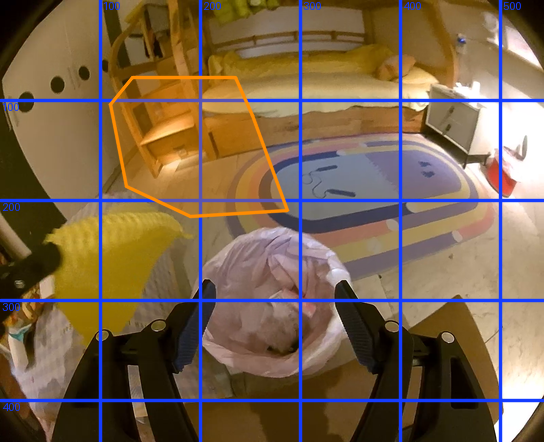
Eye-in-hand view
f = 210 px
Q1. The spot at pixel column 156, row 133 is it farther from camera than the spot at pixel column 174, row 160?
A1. nope

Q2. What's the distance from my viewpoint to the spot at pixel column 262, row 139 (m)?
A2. 1.176 m

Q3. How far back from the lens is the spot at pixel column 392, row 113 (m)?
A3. 1.061 m

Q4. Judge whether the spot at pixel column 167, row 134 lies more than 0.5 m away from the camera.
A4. yep

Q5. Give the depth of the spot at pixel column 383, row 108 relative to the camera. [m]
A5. 1.033 m

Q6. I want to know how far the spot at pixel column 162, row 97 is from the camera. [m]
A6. 1.131 m

